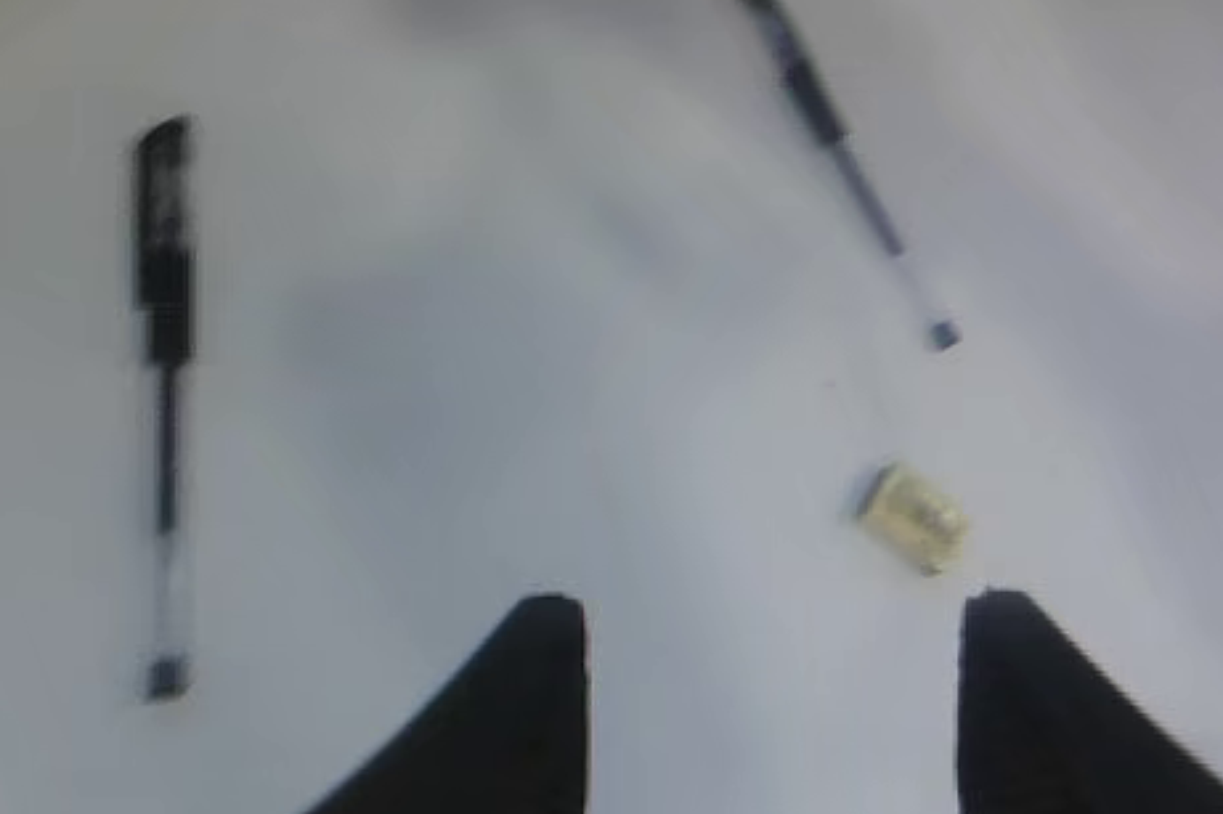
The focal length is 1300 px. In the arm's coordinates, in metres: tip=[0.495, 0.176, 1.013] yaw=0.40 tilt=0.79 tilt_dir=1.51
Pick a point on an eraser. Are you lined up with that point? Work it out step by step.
Eraser: pixel (913, 518)
Where the gripper would land if it went straight down: (360, 746)
Offset right in the image: about 0.167 m
Offset up in the image: about 0.074 m
Image right, in the arm's axes = (cos(yaw), sin(yaw)) = (cos(0.40), sin(0.40)) = (0.921, 0.389)
Image up, in the arm's axes = (-sin(yaw), cos(yaw)) = (-0.389, 0.921)
Move = offset right * image right + offset up * image up = 0.167 * (0.921, 0.389) + 0.074 * (-0.389, 0.921) = (0.125, 0.133) m
New position = tip + move = (0.495, 0.176) + (0.125, 0.133) = (0.620, 0.309) m
Distance to move = sqrt(0.125^2 + 0.133^2) = 0.183 m
Lined up (within 0.02 m)? 0.183 >= 0.02, so no
